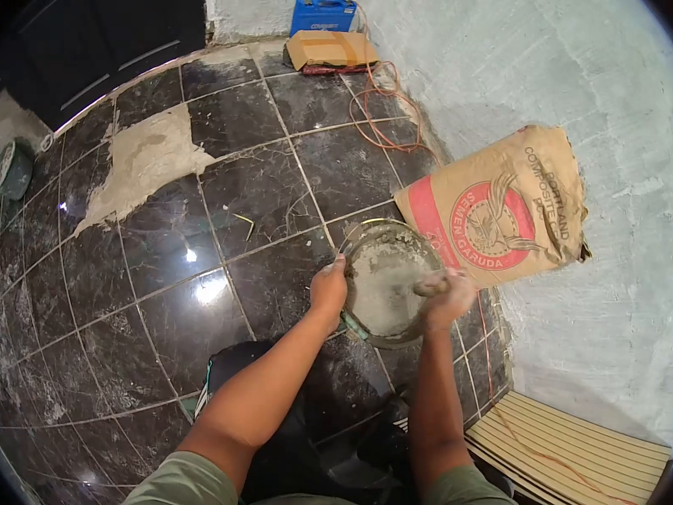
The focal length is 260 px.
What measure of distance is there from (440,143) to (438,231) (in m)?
0.440

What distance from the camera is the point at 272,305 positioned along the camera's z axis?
68.7 centimetres

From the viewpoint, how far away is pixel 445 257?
678 millimetres

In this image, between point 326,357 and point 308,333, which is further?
point 326,357

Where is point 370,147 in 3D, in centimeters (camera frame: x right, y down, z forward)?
(11.8, -36.2, 83.8)

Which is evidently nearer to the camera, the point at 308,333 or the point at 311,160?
the point at 308,333

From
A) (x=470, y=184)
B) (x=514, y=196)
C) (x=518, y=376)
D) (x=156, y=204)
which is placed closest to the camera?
(x=514, y=196)

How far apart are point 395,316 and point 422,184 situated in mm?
379

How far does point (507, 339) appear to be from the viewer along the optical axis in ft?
2.904

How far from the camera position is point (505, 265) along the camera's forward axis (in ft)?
1.837

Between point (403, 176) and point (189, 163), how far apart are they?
2.328 feet

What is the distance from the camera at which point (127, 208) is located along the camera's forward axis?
59.7cm

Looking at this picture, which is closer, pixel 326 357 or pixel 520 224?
pixel 520 224

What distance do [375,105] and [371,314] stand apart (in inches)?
30.30

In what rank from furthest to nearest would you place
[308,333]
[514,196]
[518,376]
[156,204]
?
[518,376] → [156,204] → [514,196] → [308,333]

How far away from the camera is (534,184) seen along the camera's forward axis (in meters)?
0.430

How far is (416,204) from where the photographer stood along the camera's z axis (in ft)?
2.353

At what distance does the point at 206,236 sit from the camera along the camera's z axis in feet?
2.194

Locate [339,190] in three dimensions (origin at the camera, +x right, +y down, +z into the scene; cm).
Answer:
(0.8, -19.1, 78.2)

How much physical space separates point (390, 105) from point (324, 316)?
2.901 ft

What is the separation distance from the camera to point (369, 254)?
60.3 cm

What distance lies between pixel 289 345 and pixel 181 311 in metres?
0.449

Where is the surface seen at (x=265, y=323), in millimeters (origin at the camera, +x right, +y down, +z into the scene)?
(-194, 195, 673)
